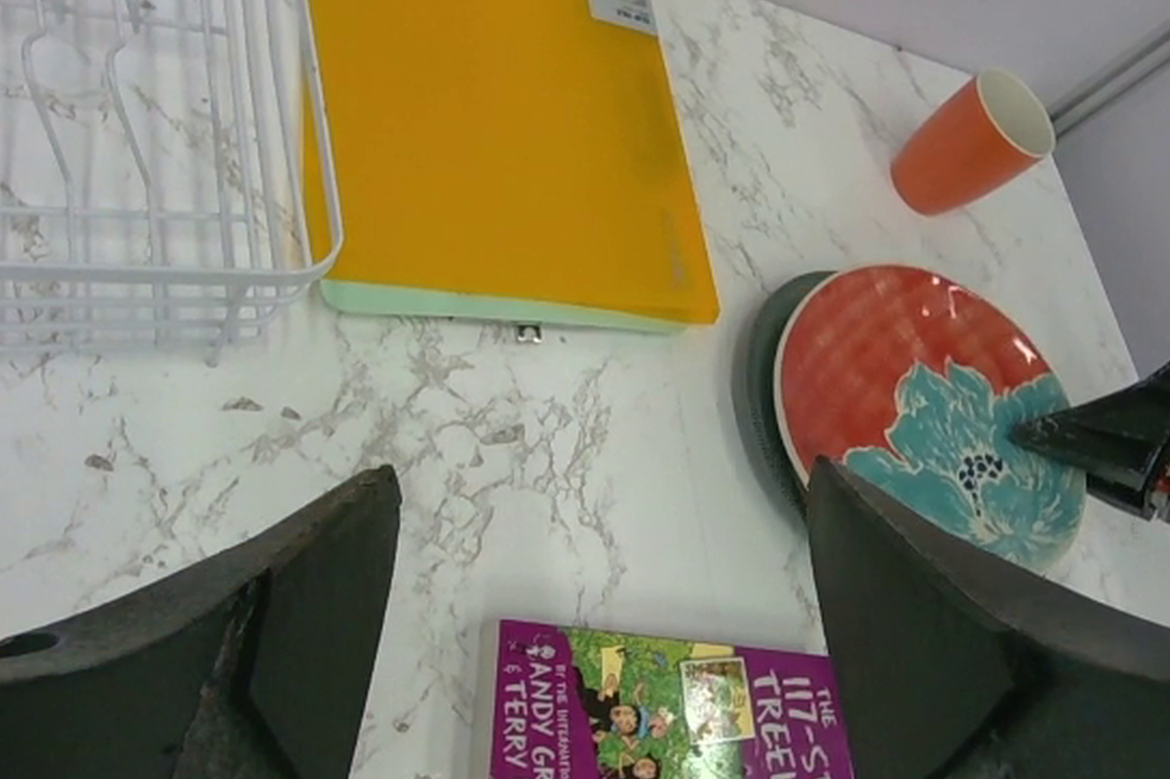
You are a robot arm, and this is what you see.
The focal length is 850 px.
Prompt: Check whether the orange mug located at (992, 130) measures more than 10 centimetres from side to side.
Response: no

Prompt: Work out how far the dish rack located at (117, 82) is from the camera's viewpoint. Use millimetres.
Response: 413 millimetres from the camera.

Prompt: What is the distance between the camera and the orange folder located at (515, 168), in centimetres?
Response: Maybe 48.9 centimetres.

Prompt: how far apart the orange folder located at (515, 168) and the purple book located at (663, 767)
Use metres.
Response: Estimated: 0.328 metres.

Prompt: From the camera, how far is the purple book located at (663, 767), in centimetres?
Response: I'd say 38.3 centimetres.

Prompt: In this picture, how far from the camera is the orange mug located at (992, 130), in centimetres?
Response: Its depth is about 60.8 centimetres.

